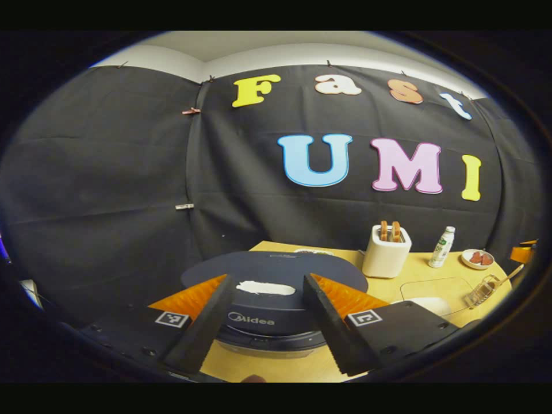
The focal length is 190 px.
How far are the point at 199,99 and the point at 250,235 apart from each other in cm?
106.2

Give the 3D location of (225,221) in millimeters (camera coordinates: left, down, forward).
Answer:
(300, 99, 1064)

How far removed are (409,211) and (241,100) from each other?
109.6 cm

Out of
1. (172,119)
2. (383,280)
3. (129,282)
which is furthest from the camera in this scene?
(172,119)

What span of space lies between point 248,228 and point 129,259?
713 millimetres

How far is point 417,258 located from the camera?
0.635 metres

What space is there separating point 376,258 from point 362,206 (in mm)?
358

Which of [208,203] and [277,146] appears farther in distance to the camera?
[208,203]

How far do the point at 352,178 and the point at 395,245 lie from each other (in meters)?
0.421

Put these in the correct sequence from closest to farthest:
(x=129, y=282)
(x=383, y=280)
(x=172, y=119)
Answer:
(x=383, y=280), (x=129, y=282), (x=172, y=119)

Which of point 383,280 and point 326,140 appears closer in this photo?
point 383,280

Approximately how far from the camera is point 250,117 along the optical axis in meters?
0.857

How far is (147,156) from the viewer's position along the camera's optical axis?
0.740 metres

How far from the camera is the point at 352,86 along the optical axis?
65.5 centimetres

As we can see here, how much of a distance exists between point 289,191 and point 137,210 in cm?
78.5

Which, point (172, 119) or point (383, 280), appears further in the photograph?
point (172, 119)

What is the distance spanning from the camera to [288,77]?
2.442 feet

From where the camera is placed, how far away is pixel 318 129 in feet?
2.543

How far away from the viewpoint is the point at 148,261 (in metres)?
0.783

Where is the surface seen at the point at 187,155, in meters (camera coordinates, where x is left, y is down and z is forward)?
(0.532, -0.356, 0.977)

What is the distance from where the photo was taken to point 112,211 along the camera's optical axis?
601mm

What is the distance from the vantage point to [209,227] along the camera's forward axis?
1.087 metres

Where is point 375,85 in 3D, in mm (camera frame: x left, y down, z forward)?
(-502, -678, 612)
